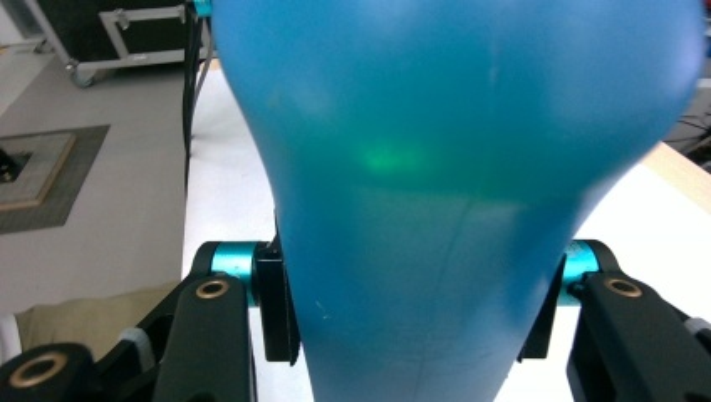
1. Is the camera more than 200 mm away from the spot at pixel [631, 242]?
Yes.
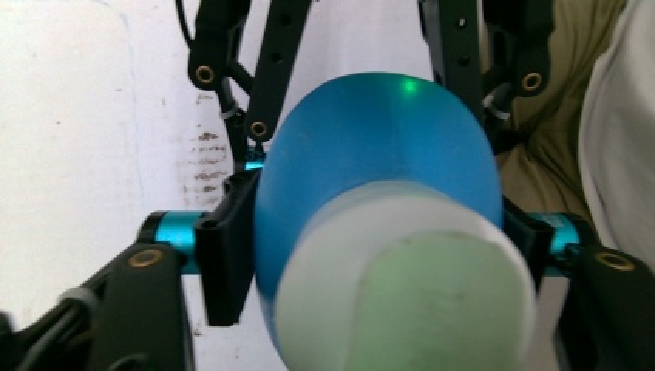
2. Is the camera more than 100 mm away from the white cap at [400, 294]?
No.
